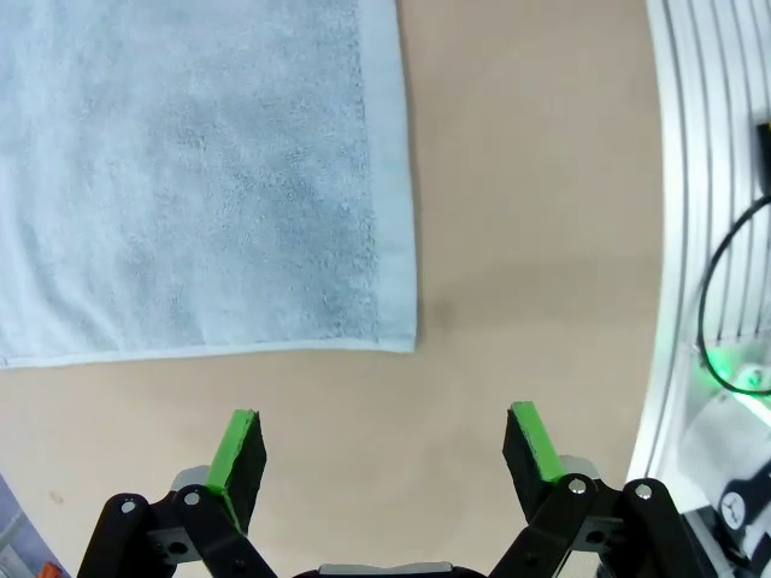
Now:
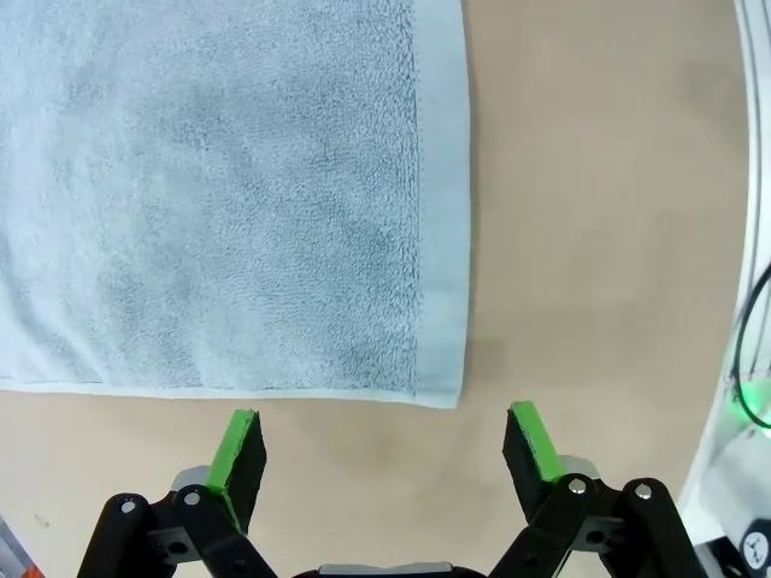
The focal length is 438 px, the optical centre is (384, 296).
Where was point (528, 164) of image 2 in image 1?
[456, 147]
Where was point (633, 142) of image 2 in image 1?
[546, 123]
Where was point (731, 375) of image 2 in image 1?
[697, 342]
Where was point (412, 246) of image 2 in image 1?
[367, 217]
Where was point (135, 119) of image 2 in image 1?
[146, 127]
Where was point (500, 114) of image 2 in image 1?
[432, 109]
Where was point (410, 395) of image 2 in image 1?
[374, 342]
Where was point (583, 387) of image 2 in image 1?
[522, 332]
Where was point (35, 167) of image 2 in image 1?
[60, 168]
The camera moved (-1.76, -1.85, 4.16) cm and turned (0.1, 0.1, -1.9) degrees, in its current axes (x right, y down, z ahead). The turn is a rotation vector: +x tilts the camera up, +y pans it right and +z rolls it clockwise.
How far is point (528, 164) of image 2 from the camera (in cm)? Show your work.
In image 1: (456, 147)
Lens distortion: too large to triangulate
Estimated depth ≈ 14.9 cm
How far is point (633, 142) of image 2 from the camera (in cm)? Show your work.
In image 1: (546, 123)
Lens distortion: too large to triangulate
Estimated depth ≈ 14.1 cm
